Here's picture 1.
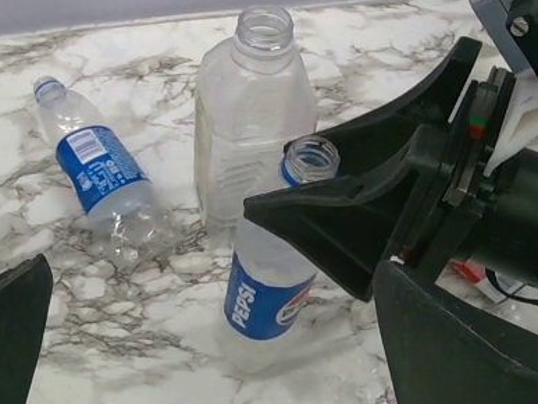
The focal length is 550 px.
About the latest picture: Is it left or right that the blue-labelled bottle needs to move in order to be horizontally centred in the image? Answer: right
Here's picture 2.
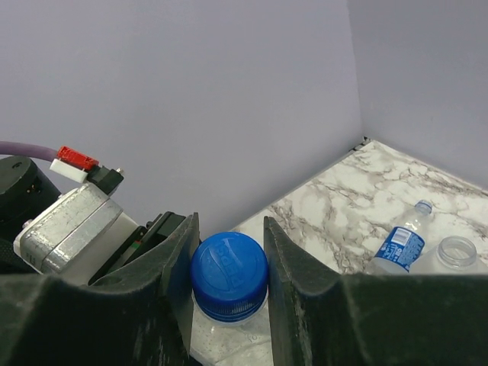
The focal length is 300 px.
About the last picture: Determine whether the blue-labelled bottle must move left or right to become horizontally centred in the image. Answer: left
